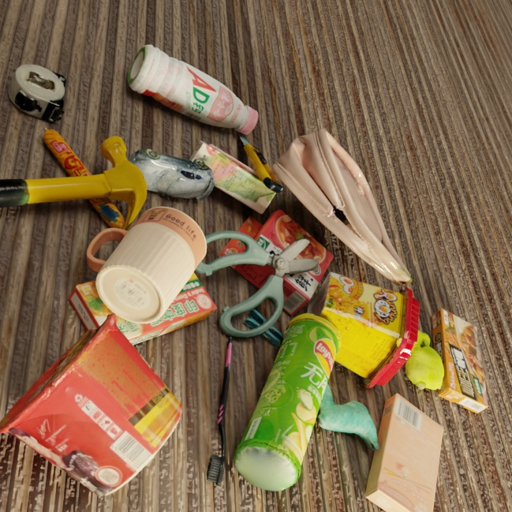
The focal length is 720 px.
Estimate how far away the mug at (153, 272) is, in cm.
77.2
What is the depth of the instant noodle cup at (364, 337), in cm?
93.6
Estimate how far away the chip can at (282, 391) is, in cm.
81.8
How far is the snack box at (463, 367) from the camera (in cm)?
108.1
